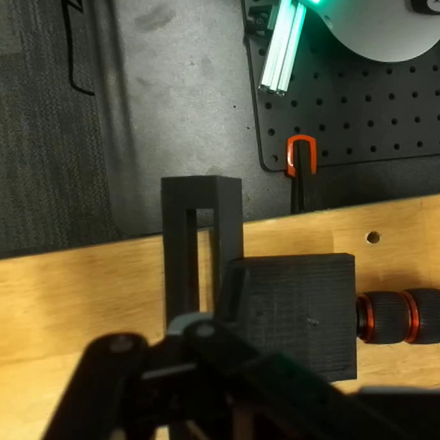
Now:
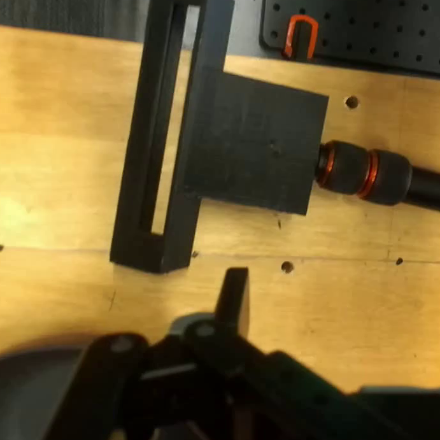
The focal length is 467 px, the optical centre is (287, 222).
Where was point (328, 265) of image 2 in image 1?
hidden
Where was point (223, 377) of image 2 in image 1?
on the gripper
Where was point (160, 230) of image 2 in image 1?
hidden
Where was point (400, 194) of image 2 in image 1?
out of view
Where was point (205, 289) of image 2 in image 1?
out of view
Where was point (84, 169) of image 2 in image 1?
hidden
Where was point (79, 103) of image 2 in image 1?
[109, 310]
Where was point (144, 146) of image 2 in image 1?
hidden
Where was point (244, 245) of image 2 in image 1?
hidden
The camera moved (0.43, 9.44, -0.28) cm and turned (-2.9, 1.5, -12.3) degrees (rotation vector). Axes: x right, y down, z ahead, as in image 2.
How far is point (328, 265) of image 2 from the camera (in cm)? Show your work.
Match in image 1: hidden, so can't triangulate
Depth ≈ 35.5 cm
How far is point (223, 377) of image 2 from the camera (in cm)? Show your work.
Match in image 1: it moves with the camera, so can't triangulate
Depth ≈ 9.6 cm
